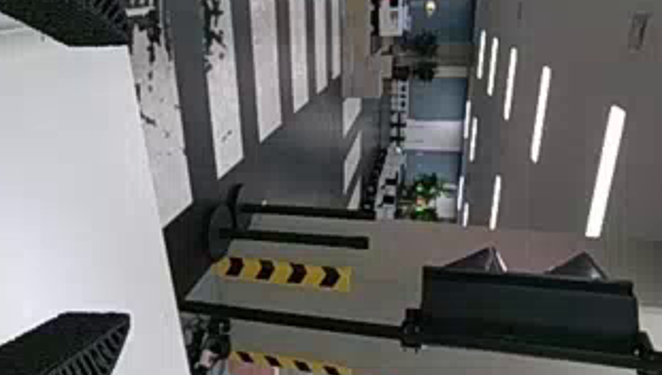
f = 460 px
Question: How far apart, point to point, are pixel (473,77) and pixel (633,248)?
(1) 11.7 m
(2) 17.1 m
Answer: (1)

Question: Which is closest to the camera between pixel (473,188) and pixel (228,190)?
(1) pixel (473,188)
(2) pixel (228,190)
Answer: (2)

Question: Let me know the depth of pixel (473,77).
(1) 13.7 m
(2) 3.1 m
(3) 1.5 m
(4) 6.5 m
Answer: (1)

